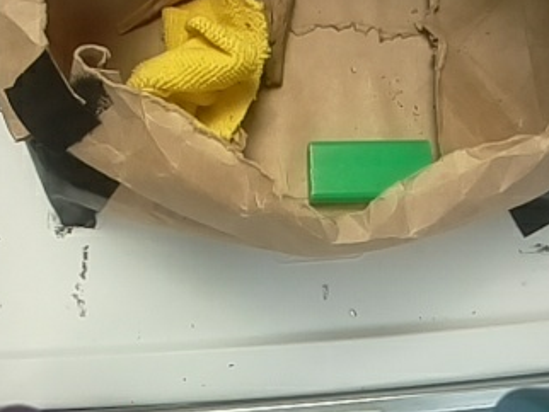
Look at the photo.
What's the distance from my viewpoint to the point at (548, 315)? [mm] Around 284 mm.
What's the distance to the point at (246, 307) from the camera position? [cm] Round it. Around 28 cm.
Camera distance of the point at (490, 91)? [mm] Around 302 mm.
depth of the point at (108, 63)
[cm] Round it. Around 30 cm.
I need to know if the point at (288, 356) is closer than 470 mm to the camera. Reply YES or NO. YES.
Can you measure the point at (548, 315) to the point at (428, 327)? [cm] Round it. Around 6 cm.
